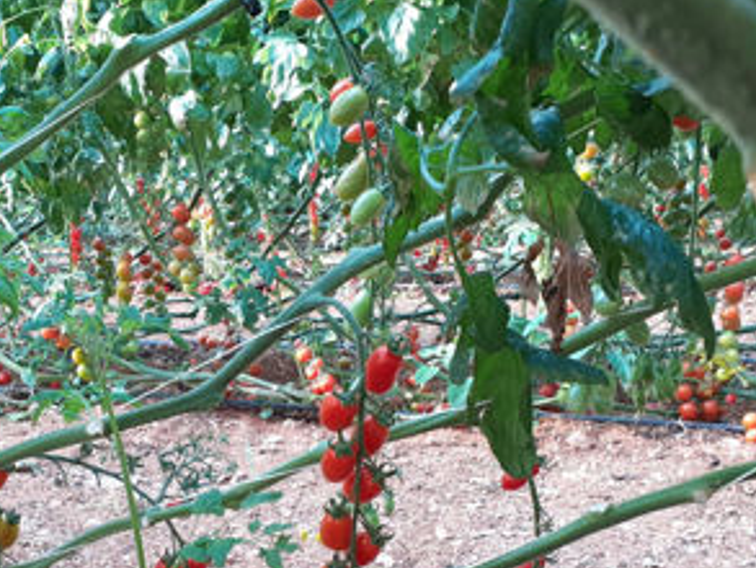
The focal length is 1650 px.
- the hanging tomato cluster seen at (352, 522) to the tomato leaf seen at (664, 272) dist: 12.2 inches.
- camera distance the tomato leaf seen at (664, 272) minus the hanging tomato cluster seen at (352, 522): -9.3 inches.
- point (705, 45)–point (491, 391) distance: 15.8 inches.
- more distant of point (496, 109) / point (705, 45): Point (496, 109).
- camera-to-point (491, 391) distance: 36.5 inches.
